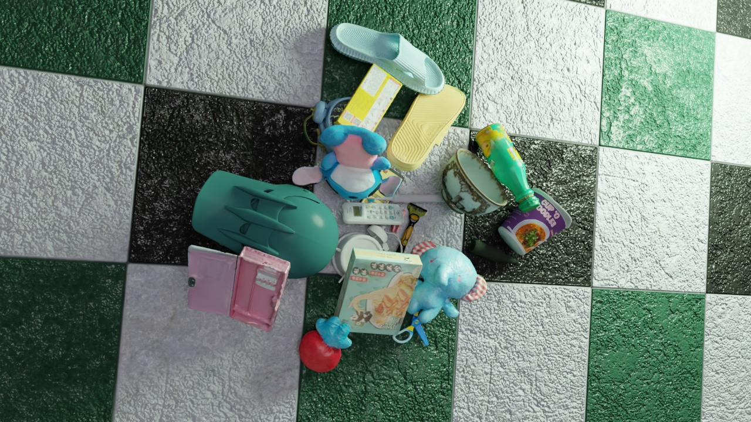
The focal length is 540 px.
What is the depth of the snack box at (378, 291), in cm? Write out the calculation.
Endpoints: (388, 251), (366, 333)
Physical size ≈ 17.5 cm
Apparent size = √((388 - 366)² + (333 - 251)²) = 85 px
Depth = focal length · physical size / apparent size = 540 · 17.5 / 85 = 111.2 cm
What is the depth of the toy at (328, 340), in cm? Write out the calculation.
Endpoints: (341, 321), (307, 367)
Physical size ≈ 11.9 cm
Apparent size = √((341 - 307)² + (367 - 321)²) = 57 px
Depth = focal length · physical size / apparent size = 540 · 11.9 / 57 = 112.7 cm
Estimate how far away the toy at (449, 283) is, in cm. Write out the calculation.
Endpoints: (426, 241), (426, 323)
Physical size ≈ 17.7 cm
Apparent size = 323 - 241 = 82 px
Depth = focal length · physical size / apparent size = 540 · 17.7 / 82 = 116.6 cm
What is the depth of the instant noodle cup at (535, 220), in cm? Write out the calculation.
Endpoints: (510, 247), (556, 202)
Physical size ≈ 14.8 cm
Apparent size = √((556 - 510)² + (247 - 202)²) = 64 px
Depth = focal length · physical size / apparent size = 540 · 14.8 / 64 = 124.9 cm
